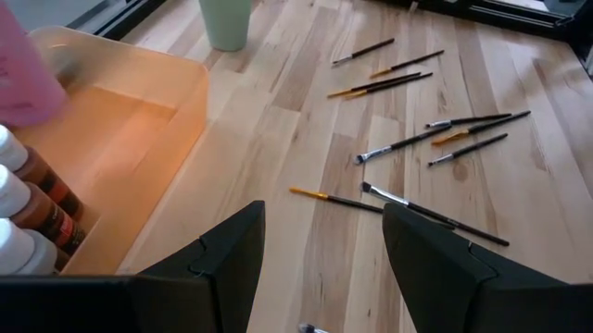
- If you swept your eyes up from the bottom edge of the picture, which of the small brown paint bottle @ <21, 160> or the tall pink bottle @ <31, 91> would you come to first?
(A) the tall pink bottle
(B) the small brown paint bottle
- (B)
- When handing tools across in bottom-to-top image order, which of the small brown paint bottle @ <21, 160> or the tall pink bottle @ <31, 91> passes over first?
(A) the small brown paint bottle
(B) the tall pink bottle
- (A)
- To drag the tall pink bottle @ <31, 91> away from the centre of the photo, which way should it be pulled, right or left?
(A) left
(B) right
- (A)
